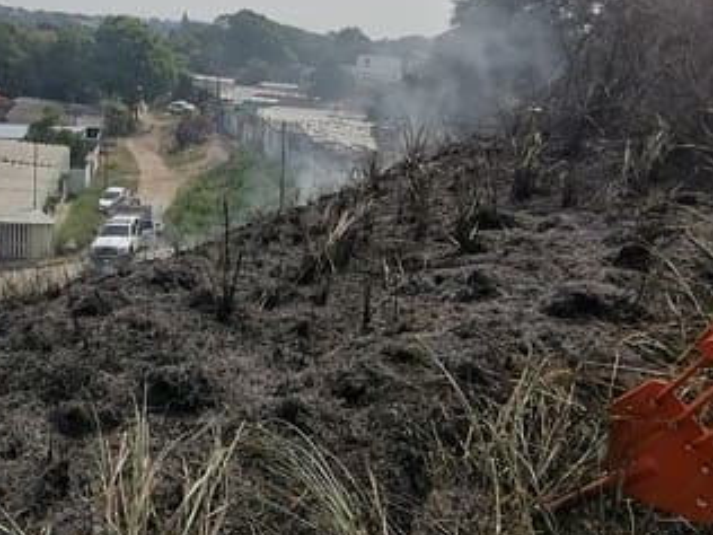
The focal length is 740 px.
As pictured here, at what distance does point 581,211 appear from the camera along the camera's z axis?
4.30 metres

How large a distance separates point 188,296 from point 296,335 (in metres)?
0.68

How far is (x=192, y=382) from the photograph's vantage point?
2400 millimetres

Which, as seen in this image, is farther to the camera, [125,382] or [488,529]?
[125,382]

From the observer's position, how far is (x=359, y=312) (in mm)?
3084

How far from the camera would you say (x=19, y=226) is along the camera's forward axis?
20267 millimetres

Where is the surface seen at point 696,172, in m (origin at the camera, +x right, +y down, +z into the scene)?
(1.97, -0.57, 4.76)

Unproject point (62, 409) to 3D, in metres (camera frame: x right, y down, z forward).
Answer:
(-0.94, 0.45, 2.25)

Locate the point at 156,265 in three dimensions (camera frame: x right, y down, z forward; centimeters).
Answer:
(-109, -1, 391)

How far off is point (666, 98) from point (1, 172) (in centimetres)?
2517

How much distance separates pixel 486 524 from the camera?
1717mm

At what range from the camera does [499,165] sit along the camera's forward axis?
5275 mm

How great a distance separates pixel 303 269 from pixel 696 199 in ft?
7.06

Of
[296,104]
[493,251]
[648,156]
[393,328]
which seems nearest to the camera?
[393,328]

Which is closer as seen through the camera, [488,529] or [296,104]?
[488,529]

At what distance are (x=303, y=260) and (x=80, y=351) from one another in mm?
1348

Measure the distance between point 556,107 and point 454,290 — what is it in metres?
3.80

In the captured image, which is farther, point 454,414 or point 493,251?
point 493,251

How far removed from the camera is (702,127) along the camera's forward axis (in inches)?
202

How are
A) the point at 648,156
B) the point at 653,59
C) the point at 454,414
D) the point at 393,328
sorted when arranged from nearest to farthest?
the point at 454,414 → the point at 393,328 → the point at 648,156 → the point at 653,59

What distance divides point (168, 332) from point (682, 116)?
160 inches

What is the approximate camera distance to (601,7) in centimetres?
771

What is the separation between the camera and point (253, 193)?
13859 mm
